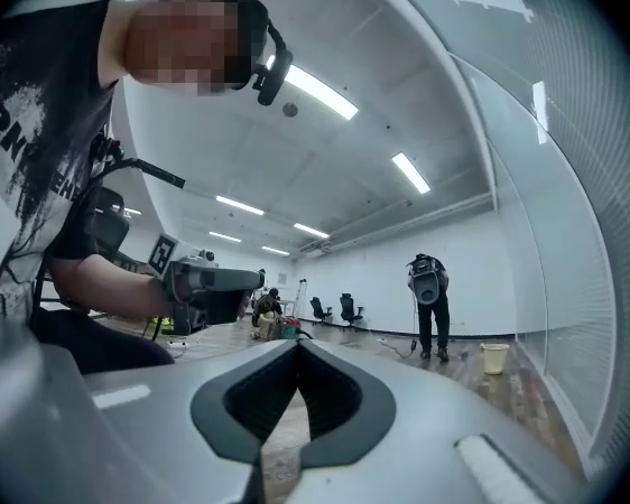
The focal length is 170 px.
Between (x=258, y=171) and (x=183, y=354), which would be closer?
(x=183, y=354)

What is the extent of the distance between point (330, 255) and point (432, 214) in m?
3.704

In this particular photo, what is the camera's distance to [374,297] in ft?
15.317

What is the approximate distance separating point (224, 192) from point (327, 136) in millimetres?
2933

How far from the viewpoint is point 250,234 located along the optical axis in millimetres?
5884

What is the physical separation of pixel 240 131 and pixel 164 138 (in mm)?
1489

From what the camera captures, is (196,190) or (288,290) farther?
(288,290)

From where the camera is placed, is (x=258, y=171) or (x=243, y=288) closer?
(x=243, y=288)

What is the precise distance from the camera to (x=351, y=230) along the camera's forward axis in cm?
554.7

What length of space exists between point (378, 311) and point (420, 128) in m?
4.299

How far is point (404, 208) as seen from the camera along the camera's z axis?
4.372 metres

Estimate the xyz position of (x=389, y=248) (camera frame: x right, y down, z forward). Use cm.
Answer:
(214.3, -12.2, 476.5)

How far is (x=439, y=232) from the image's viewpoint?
377.7 centimetres

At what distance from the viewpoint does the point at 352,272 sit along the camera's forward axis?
5511 mm

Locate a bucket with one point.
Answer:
(493, 360)

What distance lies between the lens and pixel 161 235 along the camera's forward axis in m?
0.226

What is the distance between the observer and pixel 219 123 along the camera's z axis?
237.1 cm

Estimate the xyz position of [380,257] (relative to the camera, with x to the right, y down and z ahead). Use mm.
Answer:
(1929, 139, 4912)
